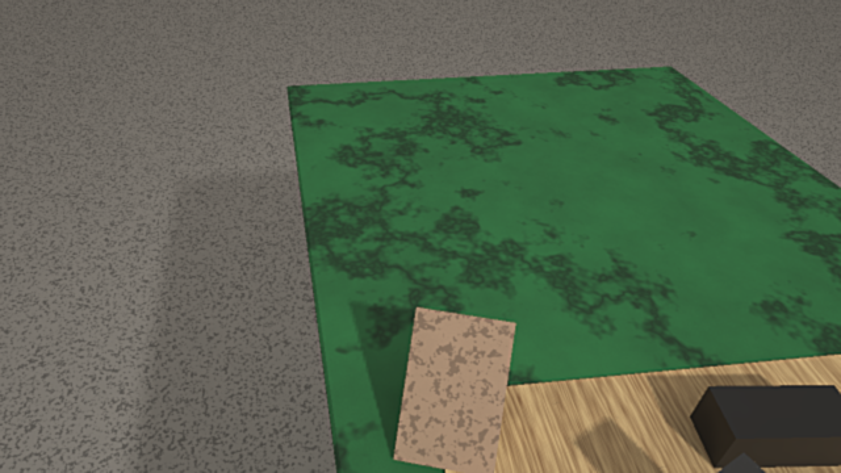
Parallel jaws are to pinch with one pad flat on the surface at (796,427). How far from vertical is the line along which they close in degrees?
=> Around 0°.
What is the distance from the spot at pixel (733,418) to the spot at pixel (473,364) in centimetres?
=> Around 14 cm.
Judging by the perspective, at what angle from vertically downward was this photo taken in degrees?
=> Around 51°.
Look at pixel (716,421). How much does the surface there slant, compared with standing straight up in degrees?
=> Around 0°.
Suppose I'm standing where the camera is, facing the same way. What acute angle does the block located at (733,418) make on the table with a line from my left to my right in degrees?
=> Around 3°.
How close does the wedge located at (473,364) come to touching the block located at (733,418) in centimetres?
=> Around 11 cm.
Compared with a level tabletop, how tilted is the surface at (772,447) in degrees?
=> Around 90°.
